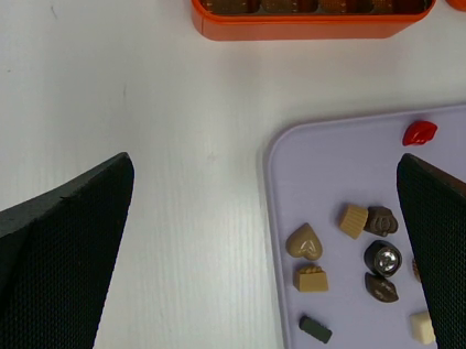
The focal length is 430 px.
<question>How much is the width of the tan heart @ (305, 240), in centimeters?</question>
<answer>2.5 centimeters</answer>
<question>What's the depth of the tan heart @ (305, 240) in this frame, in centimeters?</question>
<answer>34.3 centimeters</answer>
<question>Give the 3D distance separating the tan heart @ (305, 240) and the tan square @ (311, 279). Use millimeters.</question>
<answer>29 millimeters</answer>
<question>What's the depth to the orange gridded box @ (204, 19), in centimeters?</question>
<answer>30.1 centimeters</answer>
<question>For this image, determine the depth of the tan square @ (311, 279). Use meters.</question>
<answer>0.333 meters</answer>
